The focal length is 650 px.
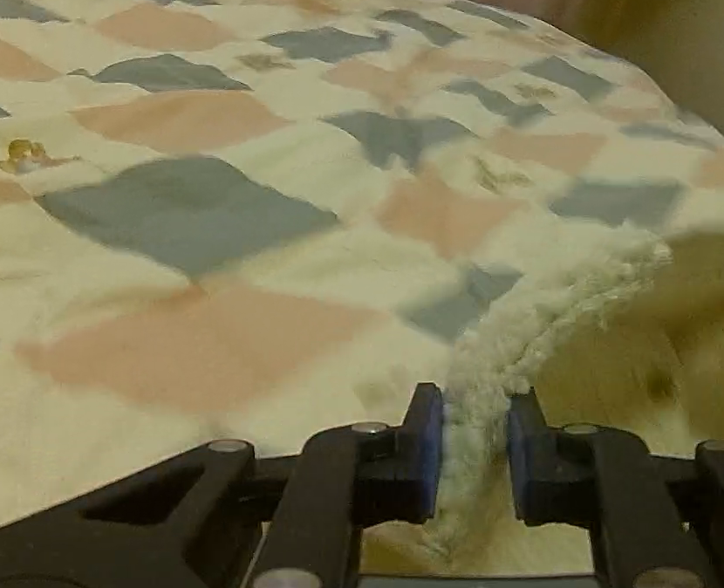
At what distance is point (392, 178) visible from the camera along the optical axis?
56.8cm

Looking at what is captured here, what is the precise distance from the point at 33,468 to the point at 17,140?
0.991 feet

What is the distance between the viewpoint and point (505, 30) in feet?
3.88

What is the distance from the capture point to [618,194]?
0.69 meters

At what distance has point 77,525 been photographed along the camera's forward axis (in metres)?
0.07

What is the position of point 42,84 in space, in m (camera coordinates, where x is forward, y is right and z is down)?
(0.545, -0.312, -0.187)

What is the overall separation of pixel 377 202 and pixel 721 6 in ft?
6.28

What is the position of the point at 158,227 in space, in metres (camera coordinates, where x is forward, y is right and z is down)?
(0.435, -0.142, -0.043)

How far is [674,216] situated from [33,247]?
635mm

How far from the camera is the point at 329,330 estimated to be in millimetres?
388

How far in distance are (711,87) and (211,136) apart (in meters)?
1.93

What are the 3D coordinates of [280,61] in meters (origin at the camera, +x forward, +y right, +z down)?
(0.727, -0.102, -0.267)

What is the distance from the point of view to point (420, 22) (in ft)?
3.47

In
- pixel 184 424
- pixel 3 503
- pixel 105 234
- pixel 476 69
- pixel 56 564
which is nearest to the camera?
pixel 56 564

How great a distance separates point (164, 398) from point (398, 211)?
26.8 centimetres

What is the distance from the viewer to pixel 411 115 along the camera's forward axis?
69.7 centimetres

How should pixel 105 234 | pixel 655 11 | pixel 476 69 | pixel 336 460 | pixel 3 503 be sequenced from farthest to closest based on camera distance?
1. pixel 655 11
2. pixel 476 69
3. pixel 105 234
4. pixel 3 503
5. pixel 336 460

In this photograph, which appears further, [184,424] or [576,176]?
[576,176]

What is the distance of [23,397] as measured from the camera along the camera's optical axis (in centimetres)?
30.3

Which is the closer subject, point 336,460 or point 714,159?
point 336,460

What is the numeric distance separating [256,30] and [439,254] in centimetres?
48.6

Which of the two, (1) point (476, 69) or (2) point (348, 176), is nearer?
(2) point (348, 176)

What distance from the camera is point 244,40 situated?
0.77 meters
